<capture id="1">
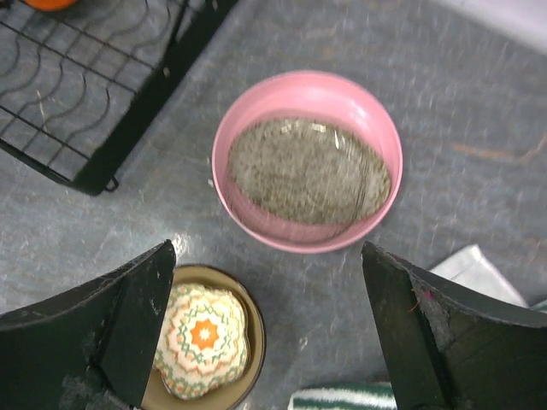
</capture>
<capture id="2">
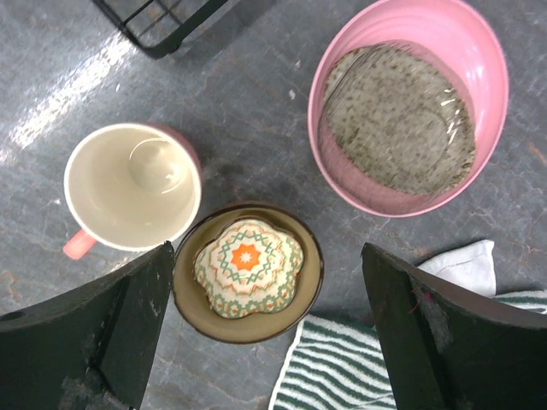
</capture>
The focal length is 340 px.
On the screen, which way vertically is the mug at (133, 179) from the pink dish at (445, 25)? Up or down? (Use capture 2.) down
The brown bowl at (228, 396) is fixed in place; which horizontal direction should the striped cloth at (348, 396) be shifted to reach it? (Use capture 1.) left
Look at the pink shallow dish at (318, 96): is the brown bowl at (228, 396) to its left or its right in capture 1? left
